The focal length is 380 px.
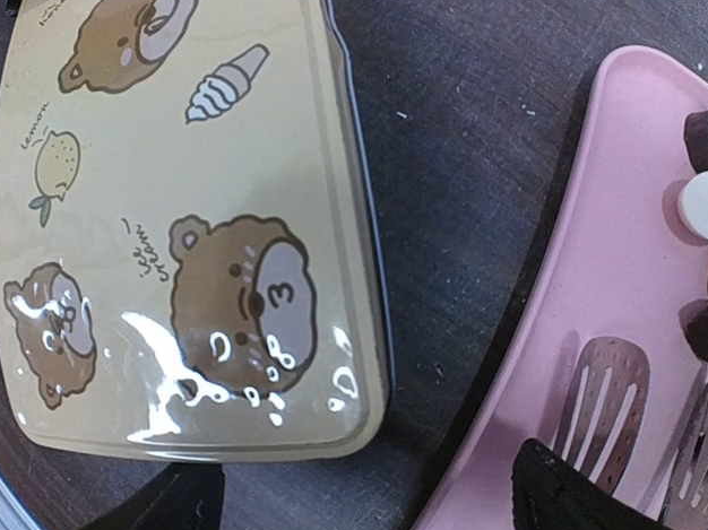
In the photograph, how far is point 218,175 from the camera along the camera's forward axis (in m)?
0.077

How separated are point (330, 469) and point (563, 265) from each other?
10.8cm

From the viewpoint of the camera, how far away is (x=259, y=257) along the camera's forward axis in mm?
75

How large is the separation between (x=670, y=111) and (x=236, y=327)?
0.180 meters

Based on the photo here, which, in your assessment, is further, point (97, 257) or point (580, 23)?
point (580, 23)

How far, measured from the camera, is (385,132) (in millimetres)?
129

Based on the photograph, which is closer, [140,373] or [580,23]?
[140,373]

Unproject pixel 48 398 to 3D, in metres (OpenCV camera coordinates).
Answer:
(-0.083, 0.036, 0.077)

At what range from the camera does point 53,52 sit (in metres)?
0.088

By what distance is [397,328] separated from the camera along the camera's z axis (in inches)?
4.89

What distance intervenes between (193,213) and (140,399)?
0.045m

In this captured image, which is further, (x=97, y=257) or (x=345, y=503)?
(x=345, y=503)

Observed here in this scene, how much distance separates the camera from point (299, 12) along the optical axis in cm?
7.7

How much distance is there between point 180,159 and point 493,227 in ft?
0.321

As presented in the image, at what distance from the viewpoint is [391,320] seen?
12.4cm

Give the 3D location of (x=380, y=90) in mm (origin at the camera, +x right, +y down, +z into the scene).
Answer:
(10, -64, 130)

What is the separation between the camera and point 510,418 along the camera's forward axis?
0.115m

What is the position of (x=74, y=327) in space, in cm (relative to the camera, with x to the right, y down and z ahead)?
(-7.1, 1.6, 7.8)

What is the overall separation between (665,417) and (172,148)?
7.42 inches

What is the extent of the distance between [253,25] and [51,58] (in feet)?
0.261

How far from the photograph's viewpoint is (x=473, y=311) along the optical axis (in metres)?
0.122
